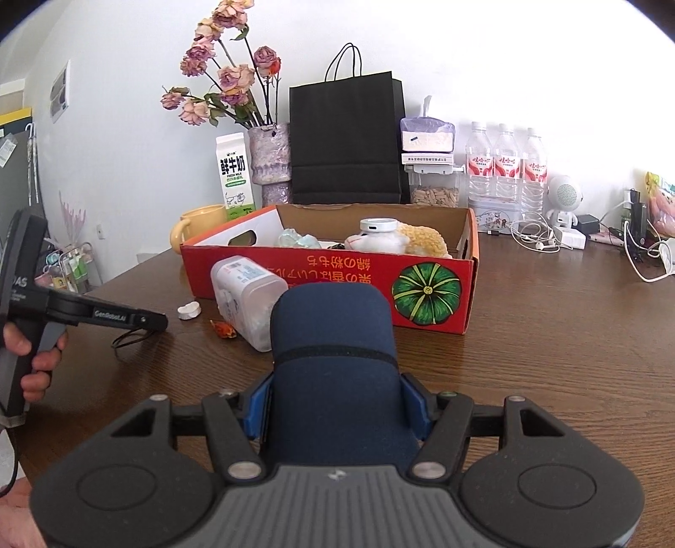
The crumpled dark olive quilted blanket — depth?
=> I can't spot any crumpled dark olive quilted blanket.
Give the pixel coordinates of the navy case.
=> (x=333, y=358)
